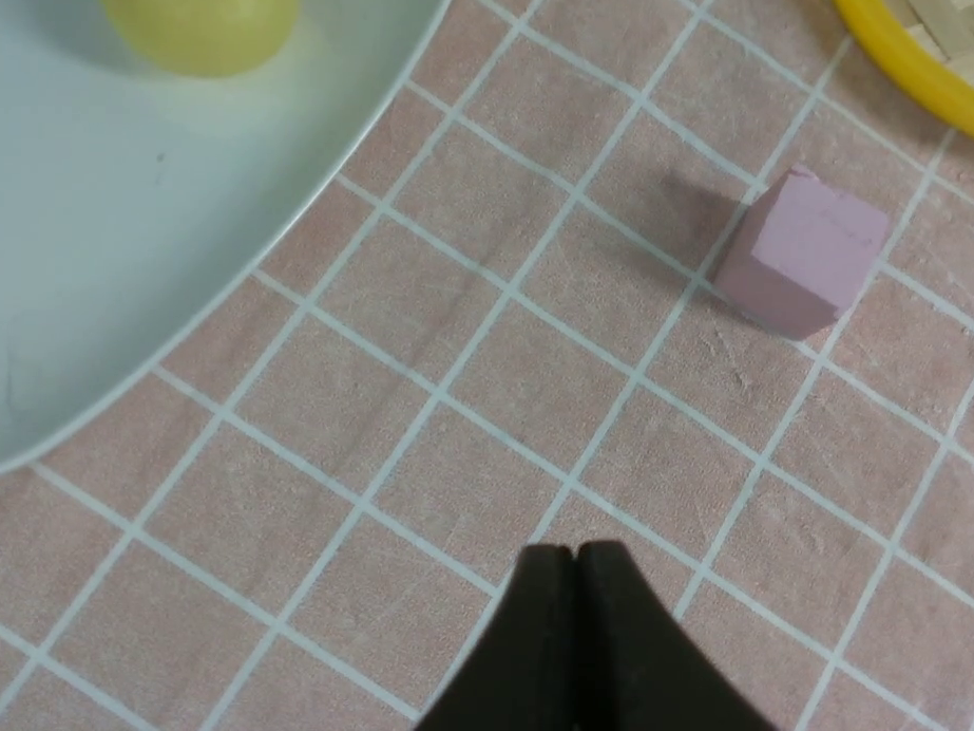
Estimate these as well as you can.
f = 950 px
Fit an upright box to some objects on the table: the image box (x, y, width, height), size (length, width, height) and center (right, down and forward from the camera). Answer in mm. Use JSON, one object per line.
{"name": "pink cube", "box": [715, 166, 175, 173], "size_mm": [38, 38, 34], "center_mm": [93, -33, 293]}

